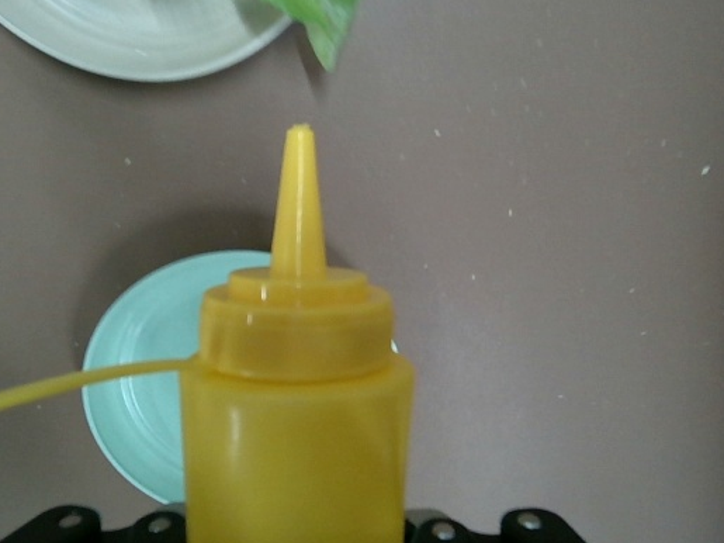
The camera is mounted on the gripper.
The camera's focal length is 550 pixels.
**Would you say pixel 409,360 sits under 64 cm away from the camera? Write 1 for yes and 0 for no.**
1

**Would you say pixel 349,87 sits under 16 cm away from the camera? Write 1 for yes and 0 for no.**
0

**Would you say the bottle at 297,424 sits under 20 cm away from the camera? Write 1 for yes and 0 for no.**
1

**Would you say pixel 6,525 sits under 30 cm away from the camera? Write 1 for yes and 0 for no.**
0

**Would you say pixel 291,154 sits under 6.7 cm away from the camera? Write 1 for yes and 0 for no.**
0

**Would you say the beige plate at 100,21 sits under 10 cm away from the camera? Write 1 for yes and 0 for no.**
0

